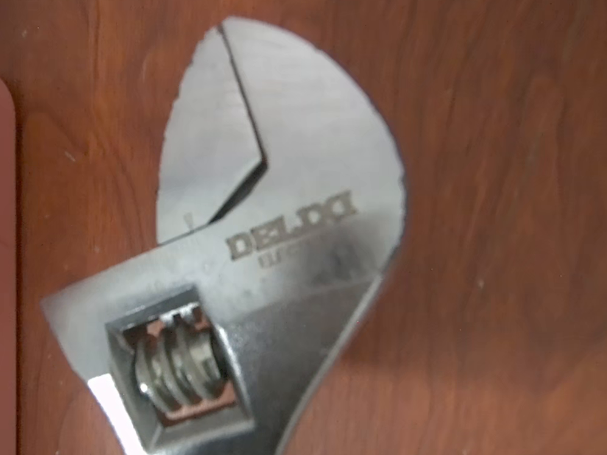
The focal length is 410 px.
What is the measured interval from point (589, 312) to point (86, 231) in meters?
0.14

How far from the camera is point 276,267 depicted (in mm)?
65

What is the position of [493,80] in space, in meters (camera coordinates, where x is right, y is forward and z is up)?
(0.045, 0.120, 0.033)

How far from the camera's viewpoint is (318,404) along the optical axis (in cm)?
12.7

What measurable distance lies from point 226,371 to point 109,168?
0.246 feet

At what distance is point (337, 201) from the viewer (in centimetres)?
6.6

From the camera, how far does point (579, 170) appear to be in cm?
12.4

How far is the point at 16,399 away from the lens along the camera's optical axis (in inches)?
4.78

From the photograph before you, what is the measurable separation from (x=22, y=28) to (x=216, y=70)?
0.08 m

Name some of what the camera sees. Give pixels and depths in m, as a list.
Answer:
- adjustable wrench (270, 257): 0.065 m

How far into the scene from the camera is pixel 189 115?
6.9 centimetres

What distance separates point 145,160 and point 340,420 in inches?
3.72

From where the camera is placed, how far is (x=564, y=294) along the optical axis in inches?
5.07

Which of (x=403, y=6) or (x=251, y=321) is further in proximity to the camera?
(x=403, y=6)

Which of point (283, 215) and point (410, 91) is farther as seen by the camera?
point (410, 91)

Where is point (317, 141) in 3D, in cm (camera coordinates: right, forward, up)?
(0.1, 6.7, 1.2)

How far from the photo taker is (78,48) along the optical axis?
108mm
